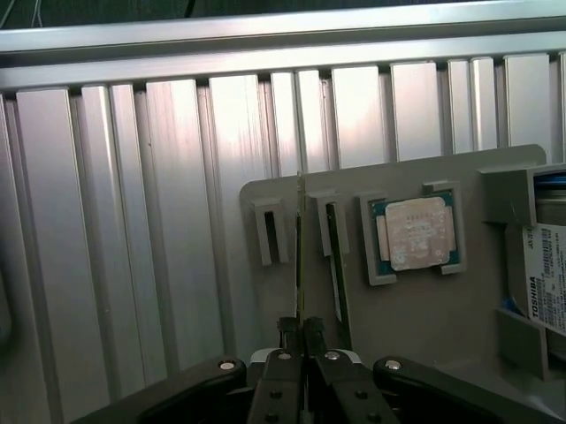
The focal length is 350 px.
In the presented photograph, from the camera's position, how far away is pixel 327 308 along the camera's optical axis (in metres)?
0.226

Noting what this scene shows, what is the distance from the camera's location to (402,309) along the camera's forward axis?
23.0 cm

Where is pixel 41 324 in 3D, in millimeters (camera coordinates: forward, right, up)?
(226, -158, -71)

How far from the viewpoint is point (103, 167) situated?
0.731ft

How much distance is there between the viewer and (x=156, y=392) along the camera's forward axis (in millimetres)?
84

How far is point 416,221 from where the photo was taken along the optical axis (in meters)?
0.214

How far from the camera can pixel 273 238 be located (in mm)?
209

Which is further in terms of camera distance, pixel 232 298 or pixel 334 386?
pixel 232 298

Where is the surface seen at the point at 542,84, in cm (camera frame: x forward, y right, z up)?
(23.8, 18.0, 9.2)

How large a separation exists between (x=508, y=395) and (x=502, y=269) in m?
0.077

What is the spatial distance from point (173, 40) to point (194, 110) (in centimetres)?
4.4

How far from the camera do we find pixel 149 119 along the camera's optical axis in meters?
0.224

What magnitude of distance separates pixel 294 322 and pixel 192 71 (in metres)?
0.170

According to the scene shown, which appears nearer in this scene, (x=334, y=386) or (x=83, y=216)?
(x=334, y=386)

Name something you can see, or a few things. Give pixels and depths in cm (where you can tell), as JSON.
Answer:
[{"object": "square silver processor chip", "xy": [417, 234], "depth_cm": 21.4}, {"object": "ram", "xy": [299, 256]}, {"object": "holder", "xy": [424, 318], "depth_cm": 23.2}]

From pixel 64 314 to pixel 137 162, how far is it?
11.1cm

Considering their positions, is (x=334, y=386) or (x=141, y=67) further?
(x=141, y=67)

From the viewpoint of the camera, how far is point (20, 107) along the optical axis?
0.216m
